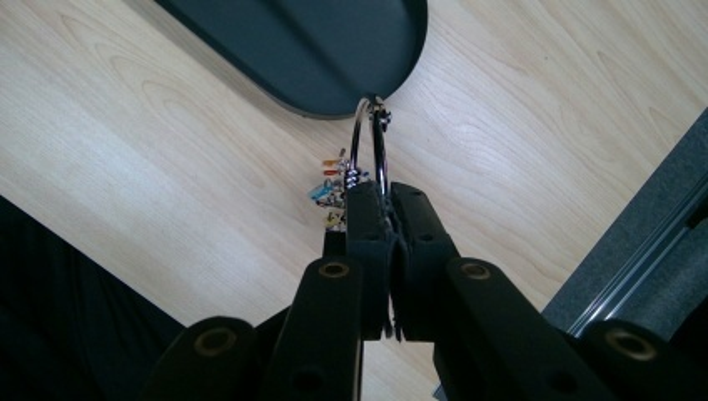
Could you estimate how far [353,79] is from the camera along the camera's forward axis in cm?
30.6

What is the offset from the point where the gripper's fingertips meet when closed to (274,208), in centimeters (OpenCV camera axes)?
(-7.6, 0.0, 19.7)

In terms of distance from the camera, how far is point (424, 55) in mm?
315

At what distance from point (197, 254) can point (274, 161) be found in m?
0.102

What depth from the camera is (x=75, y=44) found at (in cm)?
28.2

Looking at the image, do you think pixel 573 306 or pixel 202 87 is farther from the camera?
pixel 573 306

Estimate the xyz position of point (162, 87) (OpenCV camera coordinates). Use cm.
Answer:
(-15.4, -9.1, 29.2)

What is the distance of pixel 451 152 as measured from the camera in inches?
12.77

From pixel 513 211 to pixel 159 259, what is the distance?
1.031 feet

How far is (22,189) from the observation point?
28.6 centimetres

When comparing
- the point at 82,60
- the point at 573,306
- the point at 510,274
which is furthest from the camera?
the point at 573,306

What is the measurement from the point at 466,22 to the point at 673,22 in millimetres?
204

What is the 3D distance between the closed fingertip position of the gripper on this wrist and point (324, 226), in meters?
0.205

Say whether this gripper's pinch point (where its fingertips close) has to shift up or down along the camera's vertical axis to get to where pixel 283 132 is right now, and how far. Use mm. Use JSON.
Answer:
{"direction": "up", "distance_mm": 63}

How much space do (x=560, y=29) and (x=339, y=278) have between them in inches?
14.31

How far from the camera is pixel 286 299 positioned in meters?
0.316

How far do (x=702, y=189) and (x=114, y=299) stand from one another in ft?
5.189

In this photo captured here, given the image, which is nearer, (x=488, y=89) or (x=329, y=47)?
(x=329, y=47)

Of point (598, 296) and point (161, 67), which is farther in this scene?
point (598, 296)

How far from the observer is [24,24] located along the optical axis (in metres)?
0.278

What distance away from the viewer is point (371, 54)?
30.7 cm

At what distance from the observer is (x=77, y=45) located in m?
0.283

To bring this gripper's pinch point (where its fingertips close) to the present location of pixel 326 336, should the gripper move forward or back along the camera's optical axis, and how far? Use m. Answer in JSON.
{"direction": "back", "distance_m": 0.057}

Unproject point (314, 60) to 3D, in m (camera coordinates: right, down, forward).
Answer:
(-0.032, -0.116, 0.302)

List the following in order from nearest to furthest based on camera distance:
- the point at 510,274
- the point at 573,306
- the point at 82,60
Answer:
the point at 82,60, the point at 510,274, the point at 573,306

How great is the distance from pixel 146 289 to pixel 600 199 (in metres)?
0.421

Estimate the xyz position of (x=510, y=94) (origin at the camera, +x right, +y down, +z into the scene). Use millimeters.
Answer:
(142, -96, 327)
